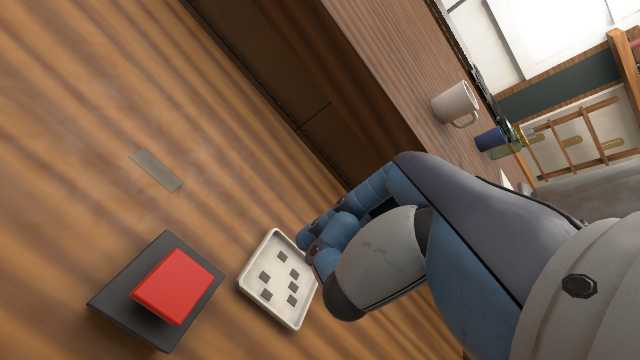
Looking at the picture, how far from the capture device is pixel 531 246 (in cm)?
5.2

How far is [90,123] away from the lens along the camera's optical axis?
1.132 feet

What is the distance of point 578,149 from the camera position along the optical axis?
338.9 centimetres

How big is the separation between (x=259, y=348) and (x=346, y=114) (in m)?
0.468

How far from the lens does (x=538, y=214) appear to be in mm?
57

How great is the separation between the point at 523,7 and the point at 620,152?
84.78 inches

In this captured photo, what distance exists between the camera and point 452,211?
0.225 ft

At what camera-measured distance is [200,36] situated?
528 mm

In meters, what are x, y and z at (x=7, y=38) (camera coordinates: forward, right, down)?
(0.317, -0.394, -0.178)

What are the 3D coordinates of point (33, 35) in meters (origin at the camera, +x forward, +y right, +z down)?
(0.336, -0.383, -0.193)

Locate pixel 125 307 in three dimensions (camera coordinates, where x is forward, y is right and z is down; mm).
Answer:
(267, -207, 135)

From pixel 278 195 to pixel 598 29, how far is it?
4032 millimetres

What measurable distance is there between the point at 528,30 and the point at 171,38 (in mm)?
3830

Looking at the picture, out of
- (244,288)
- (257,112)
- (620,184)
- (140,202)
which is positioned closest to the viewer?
(140,202)

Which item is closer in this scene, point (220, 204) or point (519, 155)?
point (220, 204)

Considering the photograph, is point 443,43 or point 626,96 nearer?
point 443,43

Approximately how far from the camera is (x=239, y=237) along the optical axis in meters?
0.432

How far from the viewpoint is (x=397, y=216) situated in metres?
0.080

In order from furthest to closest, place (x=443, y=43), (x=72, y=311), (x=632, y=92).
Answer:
(x=632, y=92) → (x=443, y=43) → (x=72, y=311)

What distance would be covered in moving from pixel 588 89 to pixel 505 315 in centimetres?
434.7

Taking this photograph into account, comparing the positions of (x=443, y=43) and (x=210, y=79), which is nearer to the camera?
(x=210, y=79)

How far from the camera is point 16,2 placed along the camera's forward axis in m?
0.336

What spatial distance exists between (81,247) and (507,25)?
3.953 metres
